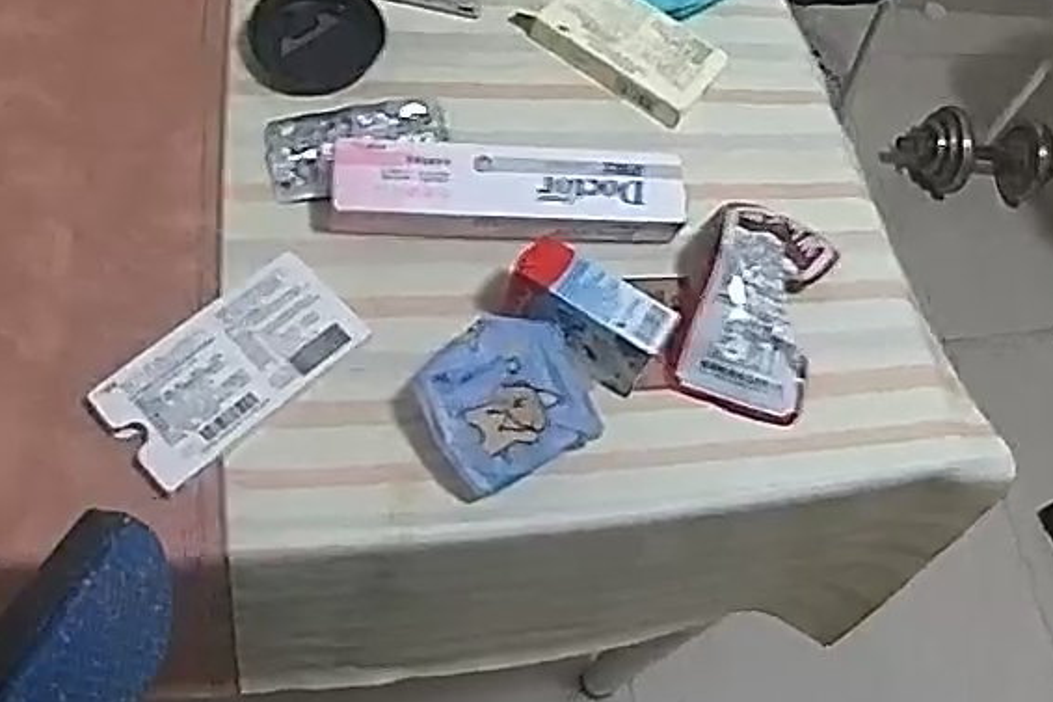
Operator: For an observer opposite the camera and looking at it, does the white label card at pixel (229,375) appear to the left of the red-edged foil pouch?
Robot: no
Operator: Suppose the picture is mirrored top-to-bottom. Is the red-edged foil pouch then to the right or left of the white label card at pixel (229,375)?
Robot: right
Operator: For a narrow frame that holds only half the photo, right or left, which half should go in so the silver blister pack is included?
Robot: left
